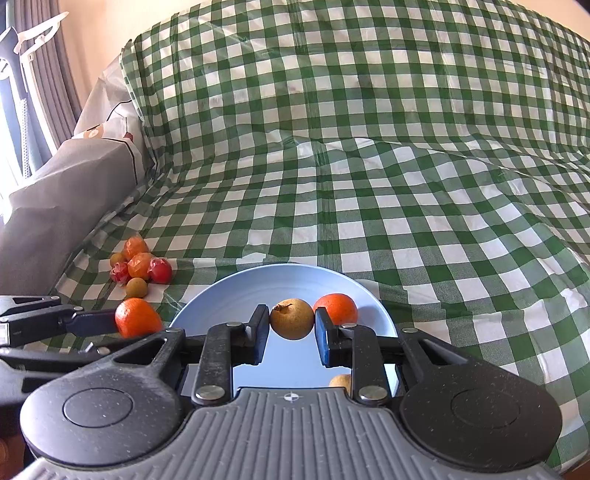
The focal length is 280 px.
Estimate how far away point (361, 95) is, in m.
0.518
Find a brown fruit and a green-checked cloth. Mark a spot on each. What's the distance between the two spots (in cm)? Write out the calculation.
Brown fruit: pixel (291, 315), depth ≈ 14.4 cm
Green-checked cloth: pixel (404, 147), depth ≈ 45.6 cm
Offset in the image plane ≈ 30.2 cm
Depth offset = 45.6 - 14.4 = 31.2 cm
Straight-line distance = sqrt(offset in the image plane^2 + depth offset^2) = sqrt(30.2^2 + 31.2^2) = 43.4 cm
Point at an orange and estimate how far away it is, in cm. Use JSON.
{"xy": [136, 319], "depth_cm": 15.7}
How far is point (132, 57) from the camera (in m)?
0.507
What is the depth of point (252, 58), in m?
0.514
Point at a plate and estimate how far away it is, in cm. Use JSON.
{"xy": [290, 364], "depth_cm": 22.1}
